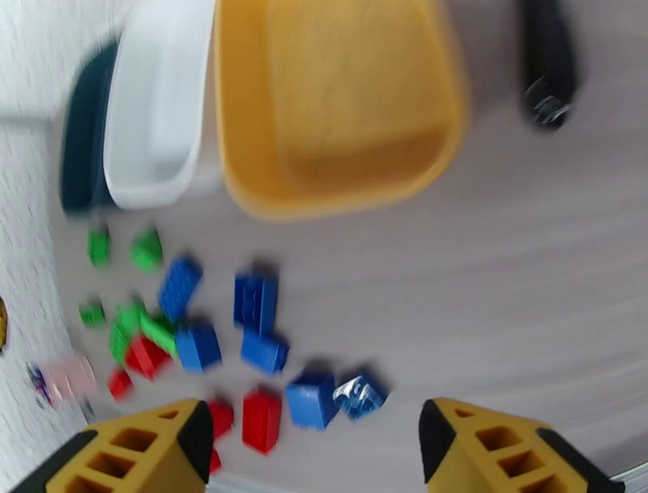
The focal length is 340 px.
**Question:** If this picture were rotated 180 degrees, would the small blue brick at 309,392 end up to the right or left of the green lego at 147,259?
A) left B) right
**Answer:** A) left

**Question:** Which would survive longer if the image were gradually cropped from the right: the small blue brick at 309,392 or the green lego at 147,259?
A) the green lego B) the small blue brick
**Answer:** A) the green lego

